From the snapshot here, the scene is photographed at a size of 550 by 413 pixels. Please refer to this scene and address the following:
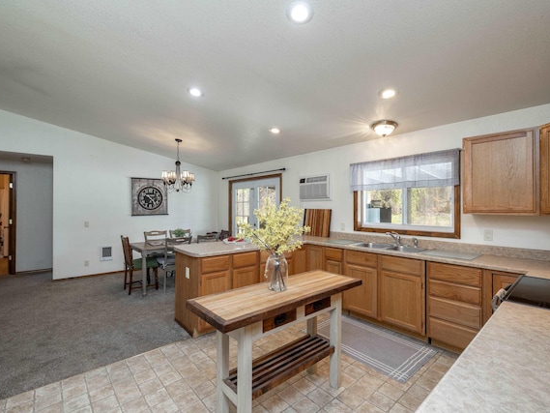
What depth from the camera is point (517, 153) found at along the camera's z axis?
233 centimetres

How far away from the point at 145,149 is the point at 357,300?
17.0 ft

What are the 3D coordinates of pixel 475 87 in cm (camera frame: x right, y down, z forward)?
(167, -99, 222)

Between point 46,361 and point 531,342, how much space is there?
3443 mm

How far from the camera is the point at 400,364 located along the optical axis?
235 centimetres

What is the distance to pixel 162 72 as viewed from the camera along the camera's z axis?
2.51 m

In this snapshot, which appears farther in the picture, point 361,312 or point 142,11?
point 361,312

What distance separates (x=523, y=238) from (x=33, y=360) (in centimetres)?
477

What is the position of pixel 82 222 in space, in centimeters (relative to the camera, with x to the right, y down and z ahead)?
(-384, 33, 505)

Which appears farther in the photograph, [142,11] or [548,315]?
[142,11]

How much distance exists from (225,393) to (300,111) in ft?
8.93

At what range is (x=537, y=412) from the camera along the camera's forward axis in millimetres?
664

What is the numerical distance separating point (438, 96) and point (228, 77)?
6.37ft

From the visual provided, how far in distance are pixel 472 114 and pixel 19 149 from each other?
22.2 feet

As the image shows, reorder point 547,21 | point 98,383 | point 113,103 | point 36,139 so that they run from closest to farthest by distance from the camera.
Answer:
point 547,21, point 98,383, point 113,103, point 36,139

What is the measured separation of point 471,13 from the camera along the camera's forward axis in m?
1.49

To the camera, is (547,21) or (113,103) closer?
(547,21)

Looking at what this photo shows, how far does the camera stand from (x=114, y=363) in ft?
7.54

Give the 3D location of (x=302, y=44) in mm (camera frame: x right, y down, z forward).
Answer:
(191, -1167, 1869)

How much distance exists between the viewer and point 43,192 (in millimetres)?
5546

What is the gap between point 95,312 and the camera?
3372 millimetres

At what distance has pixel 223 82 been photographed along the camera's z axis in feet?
8.41

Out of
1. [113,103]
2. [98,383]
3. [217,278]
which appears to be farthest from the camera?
[113,103]
